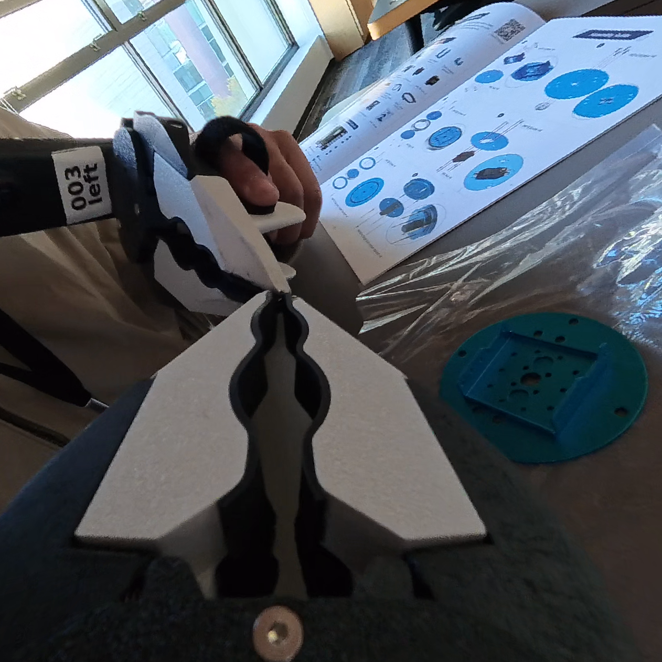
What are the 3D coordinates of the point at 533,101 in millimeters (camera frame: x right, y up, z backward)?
(157, 183, -365)

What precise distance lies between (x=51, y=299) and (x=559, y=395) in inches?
11.41

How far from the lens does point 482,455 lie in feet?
0.26

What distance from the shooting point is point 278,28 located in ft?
13.86

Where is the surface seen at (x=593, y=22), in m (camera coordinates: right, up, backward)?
(0.220, 0.265, -0.400)

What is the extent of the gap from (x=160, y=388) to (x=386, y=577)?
58 mm

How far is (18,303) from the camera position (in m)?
0.24

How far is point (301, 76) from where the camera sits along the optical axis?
377.4 cm

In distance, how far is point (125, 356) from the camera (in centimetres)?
29.6

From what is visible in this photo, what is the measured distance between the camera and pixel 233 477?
0.232ft

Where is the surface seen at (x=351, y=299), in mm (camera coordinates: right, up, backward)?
(12, 22, -310)

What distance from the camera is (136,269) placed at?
36.6 centimetres

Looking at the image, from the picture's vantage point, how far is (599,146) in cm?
29.0

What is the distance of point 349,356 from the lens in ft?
0.34

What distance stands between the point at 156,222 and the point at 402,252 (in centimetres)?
17.6

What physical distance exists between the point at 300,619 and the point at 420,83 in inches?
20.99

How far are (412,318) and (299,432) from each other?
0.10 meters
